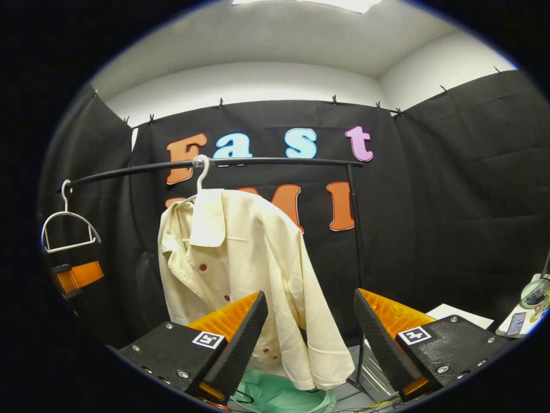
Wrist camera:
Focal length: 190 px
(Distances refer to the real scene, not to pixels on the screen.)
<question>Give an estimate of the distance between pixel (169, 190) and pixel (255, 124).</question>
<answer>approx 730 millimeters</answer>
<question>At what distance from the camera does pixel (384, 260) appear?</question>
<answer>Approximately 974 millimeters.</answer>
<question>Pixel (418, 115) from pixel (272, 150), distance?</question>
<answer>I get 1141 millimeters.</answer>
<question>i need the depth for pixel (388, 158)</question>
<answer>About 1072 millimeters from the camera.</answer>
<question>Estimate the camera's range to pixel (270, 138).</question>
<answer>1092 millimeters or so.</answer>
